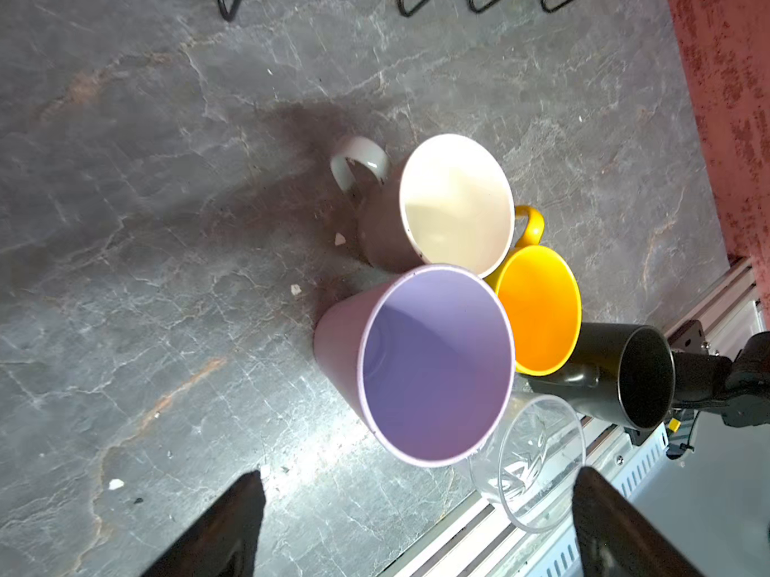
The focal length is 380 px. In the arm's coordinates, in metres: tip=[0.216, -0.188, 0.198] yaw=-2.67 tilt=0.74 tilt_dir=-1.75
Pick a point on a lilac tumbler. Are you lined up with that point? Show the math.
Lilac tumbler: at (435, 402)
Spot straight below the gripper: (280, 381)
Offset right in the picture ≈ 0.068 m
Offset up in the picture ≈ -0.005 m
Picture right, in the arm's axes = (cos(yaw), sin(yaw)) = (cos(-2.67), sin(-2.67)) = (-0.891, -0.454)
Picture up, in the arm's axes = (-sin(yaw), cos(yaw)) = (0.454, -0.891)
Move = offset right × picture right + offset up × picture up = 0.068 × (-0.891, -0.454) + (-0.005) × (0.454, -0.891) = (-0.063, -0.026) m
New position = tip + move = (0.216, -0.188) + (-0.063, -0.026) = (0.153, -0.214) m
Distance to move = √((-0.063)² + (-0.026)²) = 0.068 m
Lined up (within 0.02 m)? 0.068 ≥ 0.02, so no
